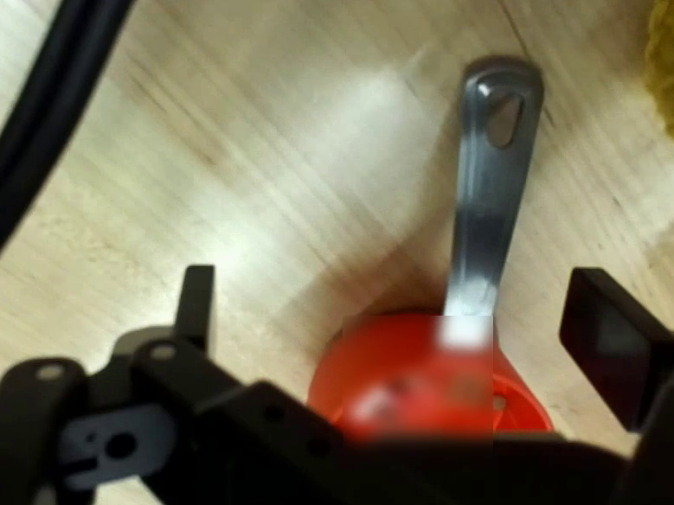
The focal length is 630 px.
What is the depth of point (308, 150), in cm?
17.2
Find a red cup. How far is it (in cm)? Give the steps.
Location: (398, 386)
Edge pixels: (313, 377), (517, 372)
Size in the image = sqrt((517 - 313)^2 + (377 - 372)^2) = 204 px
True size: about 6.1 cm
Depth = focal length * true size / size in the image = 630 * 6.1 / 204 = 18.8 cm
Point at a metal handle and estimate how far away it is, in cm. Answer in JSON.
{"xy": [502, 94], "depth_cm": 15.8}
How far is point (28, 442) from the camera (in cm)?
9.0
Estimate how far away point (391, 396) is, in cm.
17.3
